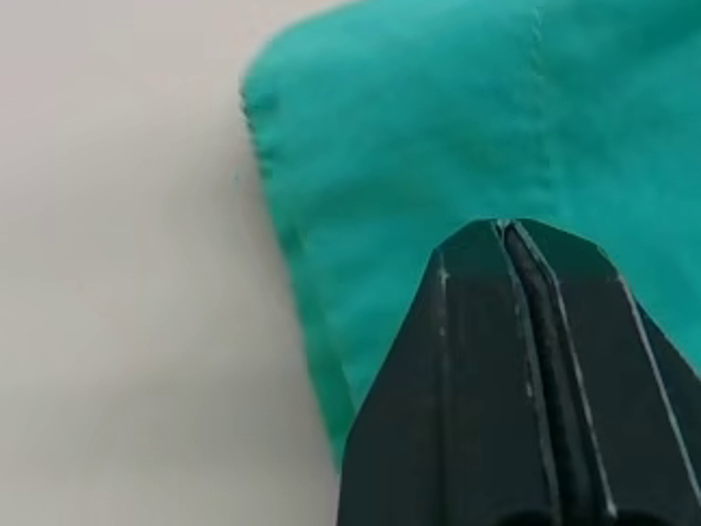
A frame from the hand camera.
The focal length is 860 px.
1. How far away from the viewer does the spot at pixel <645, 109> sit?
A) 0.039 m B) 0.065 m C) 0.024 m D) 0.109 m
D
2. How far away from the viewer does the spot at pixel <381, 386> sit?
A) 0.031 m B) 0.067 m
B
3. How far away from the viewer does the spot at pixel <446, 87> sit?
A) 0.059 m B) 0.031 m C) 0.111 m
C
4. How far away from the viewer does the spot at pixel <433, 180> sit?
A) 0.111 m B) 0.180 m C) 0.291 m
A
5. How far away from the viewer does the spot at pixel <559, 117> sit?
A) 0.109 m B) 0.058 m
A
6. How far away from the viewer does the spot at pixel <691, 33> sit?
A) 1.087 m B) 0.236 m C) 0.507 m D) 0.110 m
D
